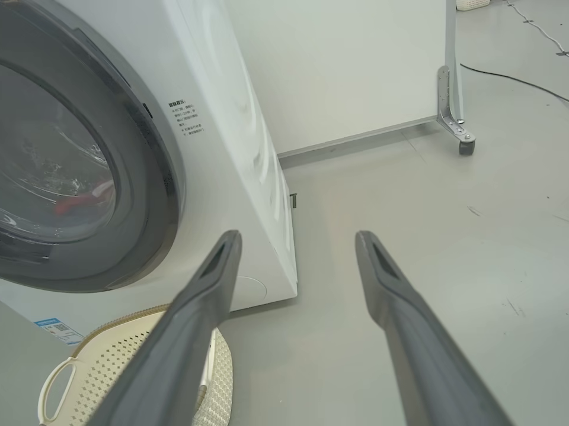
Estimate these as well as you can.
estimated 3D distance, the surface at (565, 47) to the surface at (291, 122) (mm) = 1344
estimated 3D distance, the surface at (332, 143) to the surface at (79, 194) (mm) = 754
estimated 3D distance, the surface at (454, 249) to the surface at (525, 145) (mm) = 461
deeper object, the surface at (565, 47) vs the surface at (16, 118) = surface at (565, 47)
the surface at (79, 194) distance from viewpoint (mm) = 485
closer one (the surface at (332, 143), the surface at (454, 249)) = surface at (454, 249)
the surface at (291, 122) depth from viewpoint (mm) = 946
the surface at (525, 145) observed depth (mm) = 807
